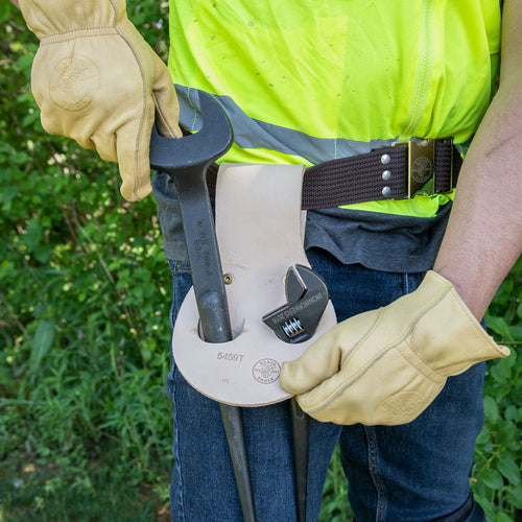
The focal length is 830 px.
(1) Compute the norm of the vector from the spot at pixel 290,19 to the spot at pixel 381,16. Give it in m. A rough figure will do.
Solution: 0.10
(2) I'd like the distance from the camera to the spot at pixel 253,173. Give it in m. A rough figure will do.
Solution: 0.91
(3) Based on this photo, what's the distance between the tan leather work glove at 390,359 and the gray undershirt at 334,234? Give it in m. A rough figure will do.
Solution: 0.17
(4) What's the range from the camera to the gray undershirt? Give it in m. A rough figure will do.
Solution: 0.93
